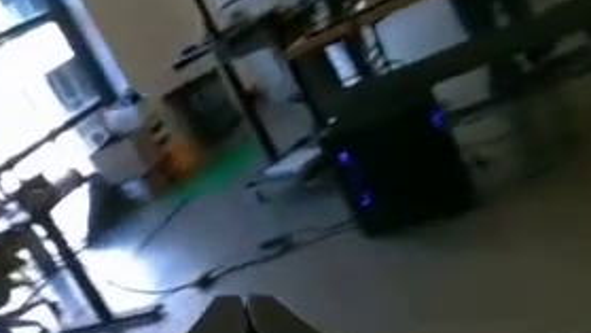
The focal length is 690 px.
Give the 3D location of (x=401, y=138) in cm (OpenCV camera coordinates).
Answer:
(42.1, -10.9, 294.6)

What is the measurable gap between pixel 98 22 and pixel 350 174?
2962 millimetres

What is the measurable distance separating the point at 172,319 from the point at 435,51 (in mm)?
1795

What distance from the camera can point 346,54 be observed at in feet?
12.04

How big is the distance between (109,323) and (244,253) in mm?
841

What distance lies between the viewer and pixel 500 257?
8.232 ft

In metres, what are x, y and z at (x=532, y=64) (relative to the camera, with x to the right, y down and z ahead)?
(1.089, -0.470, 3.462)

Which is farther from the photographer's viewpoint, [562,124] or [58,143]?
[58,143]

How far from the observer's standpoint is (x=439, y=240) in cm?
281.6

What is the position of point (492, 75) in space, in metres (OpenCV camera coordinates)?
(0.924, -0.431, 3.520)

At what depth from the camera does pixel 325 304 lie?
274.7 centimetres

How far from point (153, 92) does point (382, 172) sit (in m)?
2.79

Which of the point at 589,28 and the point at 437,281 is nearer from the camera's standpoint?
the point at 437,281

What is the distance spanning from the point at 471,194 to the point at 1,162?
3068 millimetres

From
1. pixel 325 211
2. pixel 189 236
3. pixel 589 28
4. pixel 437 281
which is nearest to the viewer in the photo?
pixel 437 281

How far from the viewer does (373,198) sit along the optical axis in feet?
10.07

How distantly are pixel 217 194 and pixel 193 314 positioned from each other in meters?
1.73

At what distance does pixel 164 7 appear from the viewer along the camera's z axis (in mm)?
5050

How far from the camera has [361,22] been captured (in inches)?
117.70

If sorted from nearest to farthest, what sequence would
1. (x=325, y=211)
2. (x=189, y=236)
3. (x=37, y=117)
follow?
(x=325, y=211), (x=189, y=236), (x=37, y=117)

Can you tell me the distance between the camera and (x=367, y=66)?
3.68 meters

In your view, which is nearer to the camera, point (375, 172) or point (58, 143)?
point (375, 172)

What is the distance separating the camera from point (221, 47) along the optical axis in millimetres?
4190
